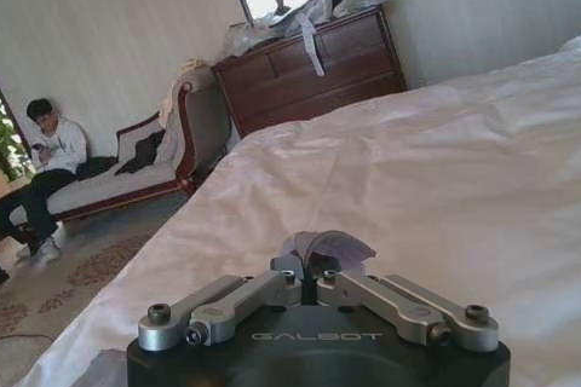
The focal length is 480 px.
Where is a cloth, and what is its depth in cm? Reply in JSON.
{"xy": [67, 145], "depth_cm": 403.8}
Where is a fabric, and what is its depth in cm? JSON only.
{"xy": [510, 189], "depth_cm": 67.9}
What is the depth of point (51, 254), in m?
3.455
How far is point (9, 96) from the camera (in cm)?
423.8
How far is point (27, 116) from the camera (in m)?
4.260
